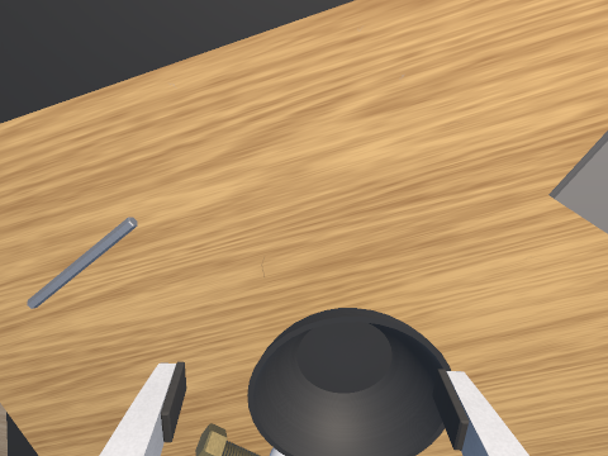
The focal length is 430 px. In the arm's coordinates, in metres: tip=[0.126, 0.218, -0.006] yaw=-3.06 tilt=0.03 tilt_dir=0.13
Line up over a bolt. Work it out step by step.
Bolt: at (226, 452)
Spot straight below the gripper: (305, 238)
Gap right in the image ≈ -0.041 m
Gap up in the image ≈ -0.137 m
Image right, in the arm's axes = (cos(yaw), sin(yaw)) = (cos(-3.06), sin(-3.06)) = (-0.997, -0.082)
Image up, in the arm's axes = (-sin(yaw), cos(yaw)) = (0.082, -0.997)
Move = gap right × image right + gap up × image up = -0.041 × (-0.997, -0.082) + (-0.137) × (0.082, -0.997) = (0.030, 0.140) m
Goal = tip + move = (0.126, 0.218) + (0.030, 0.140) = (0.156, 0.358) m
Distance to move = √(0.030² + 0.140²) = 0.143 m
Lined up before moving (within 0.02 m)? 0.143 ≥ 0.02, so no
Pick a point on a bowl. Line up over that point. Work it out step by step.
Bowl: at (347, 392)
Spot straight below the gripper: (305, 238)
Gap right in the image ≈ 0.027 m
Gap up in the image ≈ -0.095 m
Image right, in the arm's axes = (cos(yaw), sin(yaw)) = (cos(-3.06), sin(-3.06)) = (-0.997, -0.082)
Image up, in the arm's axes = (-sin(yaw), cos(yaw)) = (0.082, -0.997)
Move = gap right × image right + gap up × image up = 0.027 × (-0.997, -0.082) + (-0.095) × (0.082, -0.997) = (-0.035, 0.093) m
Goal = tip + move = (0.126, 0.218) + (-0.035, 0.093) = (0.091, 0.311) m
Distance to move = √((-0.035)² + 0.093²) = 0.099 m
Lined up before moving (within 0.02 m)? 0.099 ≥ 0.02, so no
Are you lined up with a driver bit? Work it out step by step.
Driver bit: at (82, 262)
Spot straight below the gripper: (305, 238)
Gap right in the image ≈ -0.113 m
Gap up in the image ≈ -0.016 m
Image right, in the arm's axes = (cos(yaw), sin(yaw)) = (cos(-3.06), sin(-3.06)) = (-0.997, -0.082)
Image up, in the arm's axes = (-sin(yaw), cos(yaw)) = (0.082, -0.997)
Move = gap right × image right + gap up × image up = -0.113 × (-0.997, -0.082) + (-0.016) × (0.082, -0.997) = (0.111, 0.025) m
Goal = tip + move = (0.126, 0.218) + (0.111, 0.025) = (0.237, 0.243) m
Distance to move = √(0.111² + 0.025²) = 0.114 m
Lined up (within 0.02 m)? 0.114 ≥ 0.02, so no
